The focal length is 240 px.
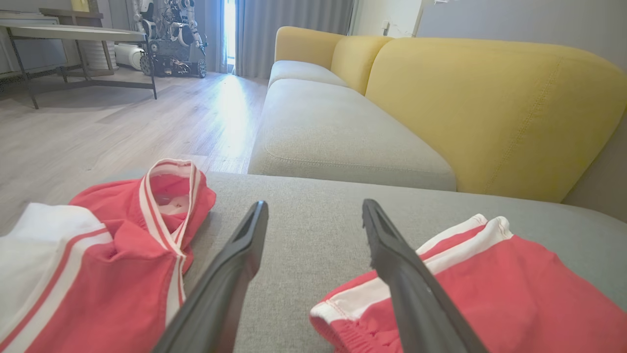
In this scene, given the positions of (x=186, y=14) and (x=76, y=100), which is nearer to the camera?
(x=76, y=100)

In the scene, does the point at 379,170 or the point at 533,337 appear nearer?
the point at 533,337

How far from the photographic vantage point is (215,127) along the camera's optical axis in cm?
156.7

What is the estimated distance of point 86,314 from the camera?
0.137 metres

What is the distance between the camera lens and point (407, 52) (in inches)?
42.62

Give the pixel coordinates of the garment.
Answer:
(515, 289)

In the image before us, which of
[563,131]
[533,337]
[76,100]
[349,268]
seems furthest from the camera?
[76,100]

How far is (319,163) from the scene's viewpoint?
22.52 inches

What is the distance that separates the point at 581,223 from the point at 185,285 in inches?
25.22

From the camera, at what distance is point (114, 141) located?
47.05 inches

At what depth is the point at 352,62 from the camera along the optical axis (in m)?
1.818

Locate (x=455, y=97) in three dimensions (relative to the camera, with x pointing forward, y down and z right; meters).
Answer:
(0.741, -0.281, 0.447)

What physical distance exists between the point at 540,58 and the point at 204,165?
4.005 feet

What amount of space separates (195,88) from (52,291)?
2.644 meters

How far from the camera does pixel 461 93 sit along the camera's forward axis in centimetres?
71.9

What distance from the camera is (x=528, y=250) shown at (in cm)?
27.7

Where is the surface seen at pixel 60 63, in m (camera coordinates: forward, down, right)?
(1.801, -1.004, -2.041)

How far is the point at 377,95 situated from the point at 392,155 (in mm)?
846
